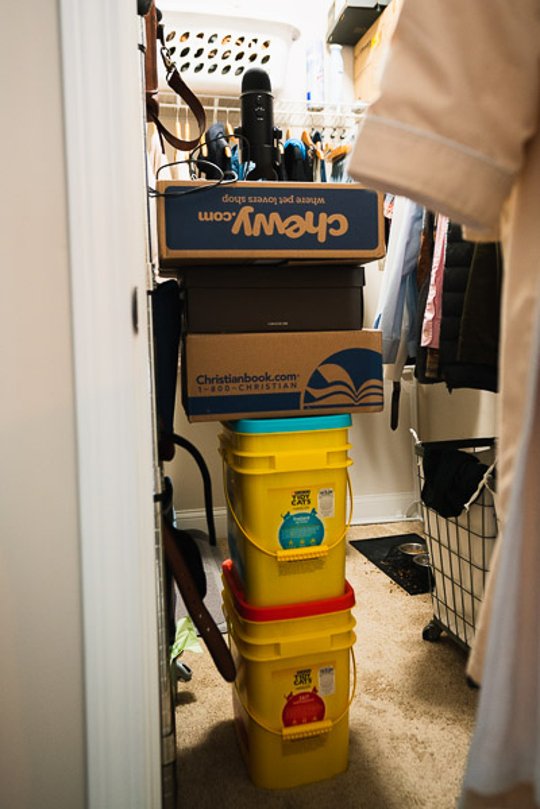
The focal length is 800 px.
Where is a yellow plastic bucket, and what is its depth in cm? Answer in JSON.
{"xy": [290, 684], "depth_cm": 153.2}
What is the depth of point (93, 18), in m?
1.070
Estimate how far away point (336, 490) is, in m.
1.564
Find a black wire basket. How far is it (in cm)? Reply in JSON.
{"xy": [461, 549], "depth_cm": 188.4}
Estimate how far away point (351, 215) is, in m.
1.572
